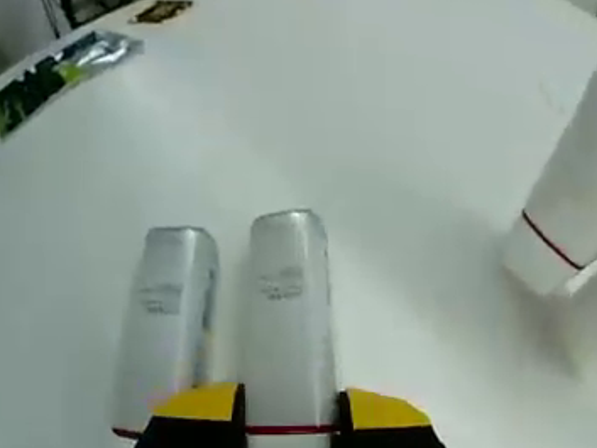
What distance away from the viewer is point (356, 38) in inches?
11.22

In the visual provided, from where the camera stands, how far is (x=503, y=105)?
23.6 centimetres

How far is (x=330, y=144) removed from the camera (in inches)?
7.96

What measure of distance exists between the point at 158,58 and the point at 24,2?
1.49m

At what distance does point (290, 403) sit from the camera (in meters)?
0.10

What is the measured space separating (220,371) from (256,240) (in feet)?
0.18

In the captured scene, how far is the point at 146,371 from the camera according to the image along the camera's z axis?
0.341 feet

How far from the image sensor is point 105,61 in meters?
0.27

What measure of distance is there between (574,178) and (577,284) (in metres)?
0.09

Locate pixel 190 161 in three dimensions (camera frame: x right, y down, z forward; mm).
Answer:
(-61, -36, 195)

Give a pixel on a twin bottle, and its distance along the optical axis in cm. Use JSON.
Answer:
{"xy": [164, 316], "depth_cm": 11.5}

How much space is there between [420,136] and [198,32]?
0.747 feet

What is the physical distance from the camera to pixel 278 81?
0.24m

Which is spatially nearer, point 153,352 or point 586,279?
point 153,352

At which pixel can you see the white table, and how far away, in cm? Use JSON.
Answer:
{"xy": [408, 105], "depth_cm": 22.7}

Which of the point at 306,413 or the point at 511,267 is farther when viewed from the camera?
the point at 511,267

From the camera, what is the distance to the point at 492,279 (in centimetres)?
15.3

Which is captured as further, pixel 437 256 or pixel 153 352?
pixel 437 256

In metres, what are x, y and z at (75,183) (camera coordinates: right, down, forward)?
(-0.136, -0.025, 0.187)
